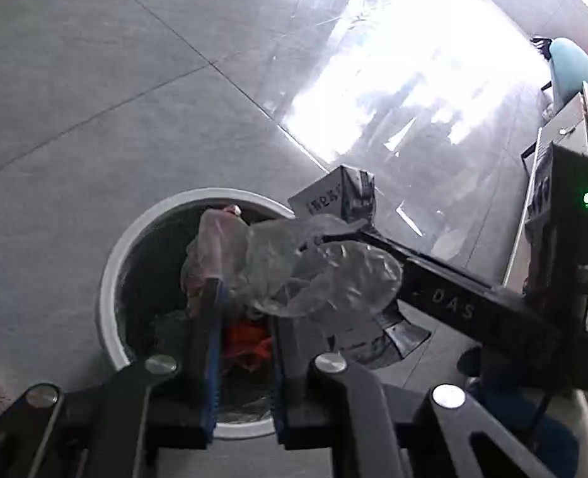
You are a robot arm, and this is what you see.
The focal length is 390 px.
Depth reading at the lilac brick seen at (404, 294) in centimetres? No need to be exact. I don't see a lilac brick.
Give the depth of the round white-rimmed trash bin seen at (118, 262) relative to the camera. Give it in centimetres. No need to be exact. Depth: 33 centimeters.
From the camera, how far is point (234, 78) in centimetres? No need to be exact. It's roughly 87 centimeters from the lens.
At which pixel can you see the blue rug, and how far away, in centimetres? I can't see the blue rug here.
